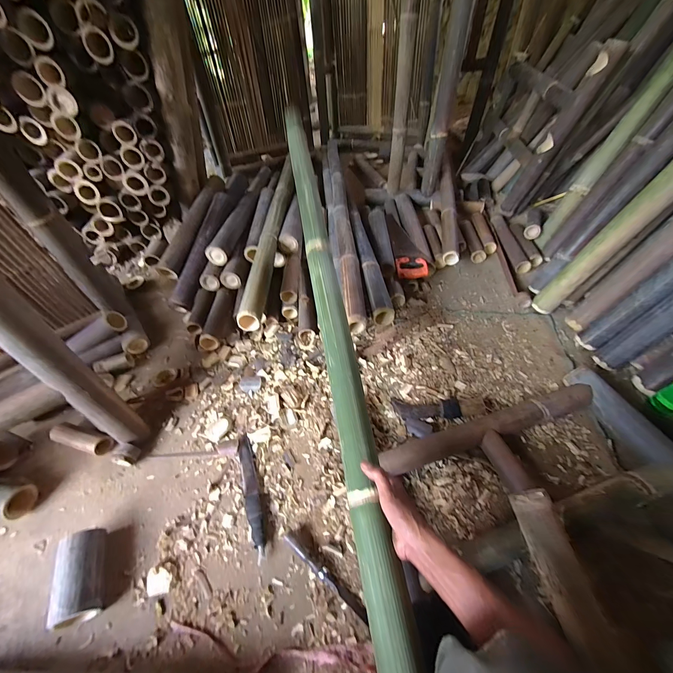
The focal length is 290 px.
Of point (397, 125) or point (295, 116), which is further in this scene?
point (397, 125)

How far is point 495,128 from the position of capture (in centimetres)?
150.4

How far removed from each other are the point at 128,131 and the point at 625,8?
195.4cm

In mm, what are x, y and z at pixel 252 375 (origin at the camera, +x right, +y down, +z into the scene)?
(-252, 117, 891)

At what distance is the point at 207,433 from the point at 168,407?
0.171 m

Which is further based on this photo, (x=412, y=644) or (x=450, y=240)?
(x=450, y=240)

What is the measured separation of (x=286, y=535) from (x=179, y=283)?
89.3cm

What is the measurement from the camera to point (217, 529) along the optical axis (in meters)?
0.650

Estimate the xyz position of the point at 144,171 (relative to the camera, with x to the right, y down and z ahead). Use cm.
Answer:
(-70.3, -60.9, 108.8)

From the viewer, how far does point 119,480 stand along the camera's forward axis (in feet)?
2.393

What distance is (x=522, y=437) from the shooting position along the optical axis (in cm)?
73.4

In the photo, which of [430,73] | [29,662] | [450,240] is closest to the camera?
[29,662]

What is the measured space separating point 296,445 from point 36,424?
751mm

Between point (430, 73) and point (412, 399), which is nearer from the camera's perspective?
point (412, 399)

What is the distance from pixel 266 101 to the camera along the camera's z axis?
1675mm

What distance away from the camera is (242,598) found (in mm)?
571

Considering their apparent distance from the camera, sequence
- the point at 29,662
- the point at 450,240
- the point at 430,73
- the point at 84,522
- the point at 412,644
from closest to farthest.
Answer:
the point at 412,644, the point at 29,662, the point at 84,522, the point at 450,240, the point at 430,73

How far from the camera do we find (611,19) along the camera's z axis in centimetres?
120.1

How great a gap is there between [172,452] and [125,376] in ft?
1.093

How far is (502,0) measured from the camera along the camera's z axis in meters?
1.305

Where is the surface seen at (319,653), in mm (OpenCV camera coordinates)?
(-28, 551, 512)

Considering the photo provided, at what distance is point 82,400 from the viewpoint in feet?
2.148

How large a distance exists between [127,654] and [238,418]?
0.455 metres
